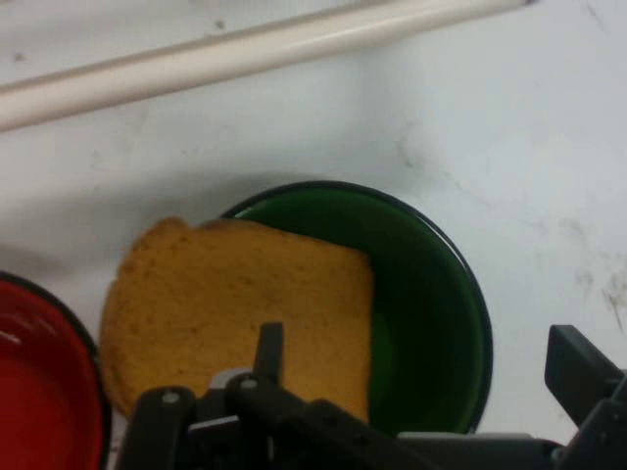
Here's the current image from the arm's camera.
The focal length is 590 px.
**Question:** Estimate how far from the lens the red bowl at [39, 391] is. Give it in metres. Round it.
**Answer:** 0.33 metres

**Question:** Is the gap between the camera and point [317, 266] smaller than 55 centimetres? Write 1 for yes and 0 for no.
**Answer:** 1

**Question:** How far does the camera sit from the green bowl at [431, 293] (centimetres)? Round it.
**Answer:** 30 centimetres

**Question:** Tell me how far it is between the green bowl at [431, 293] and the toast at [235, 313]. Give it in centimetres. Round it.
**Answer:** 10 centimetres

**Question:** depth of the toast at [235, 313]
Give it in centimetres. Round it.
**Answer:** 27 centimetres

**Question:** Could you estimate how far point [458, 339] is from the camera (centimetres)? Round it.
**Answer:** 29 centimetres

